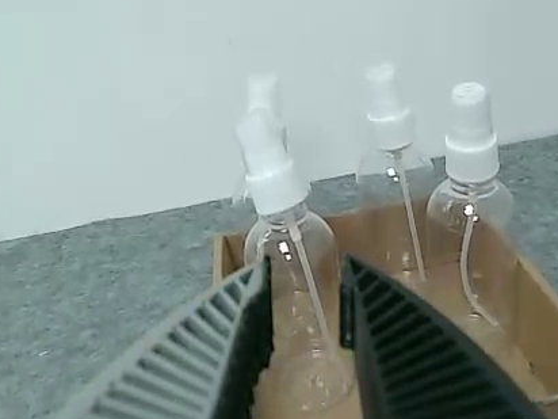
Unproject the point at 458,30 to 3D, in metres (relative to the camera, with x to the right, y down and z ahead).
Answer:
(0.151, -0.150, 0.496)

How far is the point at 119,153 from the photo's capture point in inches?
20.68

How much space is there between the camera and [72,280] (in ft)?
1.616

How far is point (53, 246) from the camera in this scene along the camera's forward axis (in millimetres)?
540

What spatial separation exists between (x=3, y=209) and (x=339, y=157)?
11.33 inches

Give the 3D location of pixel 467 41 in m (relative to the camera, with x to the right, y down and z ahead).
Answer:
(0.161, -0.143, 0.501)

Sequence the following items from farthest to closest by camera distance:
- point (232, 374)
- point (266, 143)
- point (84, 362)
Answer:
1. point (84, 362)
2. point (266, 143)
3. point (232, 374)

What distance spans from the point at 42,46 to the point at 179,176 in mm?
147

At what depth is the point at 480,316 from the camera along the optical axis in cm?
35.1

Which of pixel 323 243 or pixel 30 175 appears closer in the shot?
pixel 323 243

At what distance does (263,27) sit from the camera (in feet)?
1.583

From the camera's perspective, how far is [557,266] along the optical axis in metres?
0.390

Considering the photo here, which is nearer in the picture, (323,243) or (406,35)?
(323,243)

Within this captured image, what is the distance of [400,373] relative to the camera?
0.303ft

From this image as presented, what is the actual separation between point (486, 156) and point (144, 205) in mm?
355

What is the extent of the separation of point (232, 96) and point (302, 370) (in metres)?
0.249

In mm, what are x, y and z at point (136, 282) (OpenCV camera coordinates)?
(-105, 54, 473)

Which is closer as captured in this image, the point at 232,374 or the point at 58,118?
the point at 232,374

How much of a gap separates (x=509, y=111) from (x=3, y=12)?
42.2 cm

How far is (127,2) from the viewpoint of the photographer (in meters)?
0.463

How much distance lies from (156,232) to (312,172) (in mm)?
144

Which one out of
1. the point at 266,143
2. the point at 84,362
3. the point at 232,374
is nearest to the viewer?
the point at 232,374

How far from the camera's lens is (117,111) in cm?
50.6
